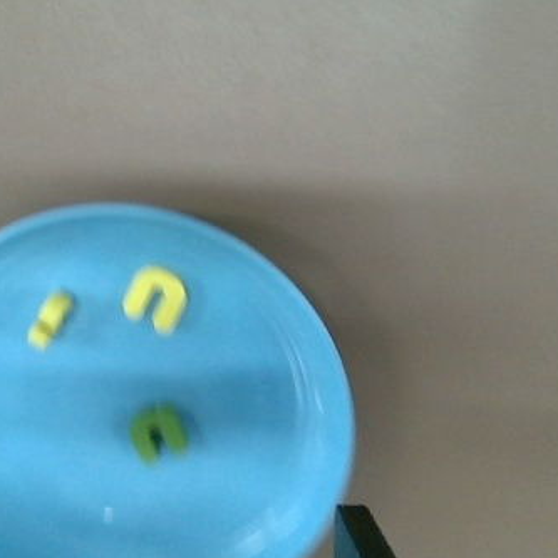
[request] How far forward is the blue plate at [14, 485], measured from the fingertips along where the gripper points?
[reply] Approximately 14.0 centimetres
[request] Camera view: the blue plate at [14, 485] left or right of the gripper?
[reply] Left
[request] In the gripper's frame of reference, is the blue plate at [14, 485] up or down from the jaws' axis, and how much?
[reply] Down 5.1 centimetres
